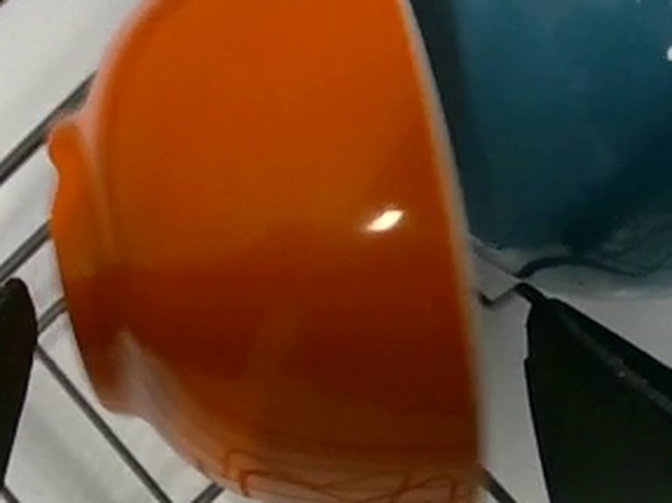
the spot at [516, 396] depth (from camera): 23.8 cm
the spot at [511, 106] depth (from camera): 13.1 cm
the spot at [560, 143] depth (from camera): 13.2 cm
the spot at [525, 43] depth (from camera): 12.7 cm
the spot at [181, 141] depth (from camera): 12.7 cm
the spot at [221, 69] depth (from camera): 12.7 cm
